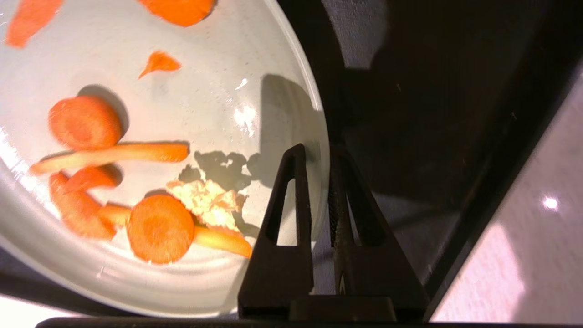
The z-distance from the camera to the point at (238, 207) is 0.172 metres.
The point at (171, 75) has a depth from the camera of 0.155 metres.
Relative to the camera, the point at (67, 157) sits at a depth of 0.168 metres.
